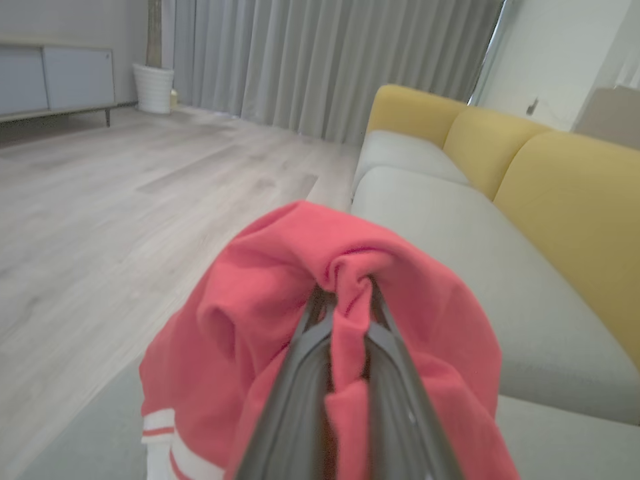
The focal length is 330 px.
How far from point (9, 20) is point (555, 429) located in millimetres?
2876

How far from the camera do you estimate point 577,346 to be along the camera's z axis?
1.717ft

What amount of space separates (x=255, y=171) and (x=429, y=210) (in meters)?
1.419

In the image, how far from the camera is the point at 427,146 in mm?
2206

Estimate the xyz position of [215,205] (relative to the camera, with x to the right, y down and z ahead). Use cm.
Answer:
(-48.3, -16.2, 156.1)

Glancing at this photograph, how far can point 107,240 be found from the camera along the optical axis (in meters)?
1.152

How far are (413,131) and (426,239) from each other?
202.6cm

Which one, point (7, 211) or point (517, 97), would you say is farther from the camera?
point (517, 97)

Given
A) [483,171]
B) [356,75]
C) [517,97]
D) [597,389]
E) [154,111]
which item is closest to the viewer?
[597,389]

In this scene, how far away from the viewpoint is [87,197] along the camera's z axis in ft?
4.586

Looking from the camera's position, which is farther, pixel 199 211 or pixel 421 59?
pixel 421 59

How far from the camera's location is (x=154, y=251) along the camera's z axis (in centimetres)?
114.7

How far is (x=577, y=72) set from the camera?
150.8 cm

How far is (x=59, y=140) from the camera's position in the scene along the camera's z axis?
192.3 centimetres

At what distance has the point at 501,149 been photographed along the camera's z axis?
56.74 inches

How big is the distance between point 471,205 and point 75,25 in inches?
110.01

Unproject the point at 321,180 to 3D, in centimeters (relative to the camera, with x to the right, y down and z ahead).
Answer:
(0.9, -40.3, 222.8)
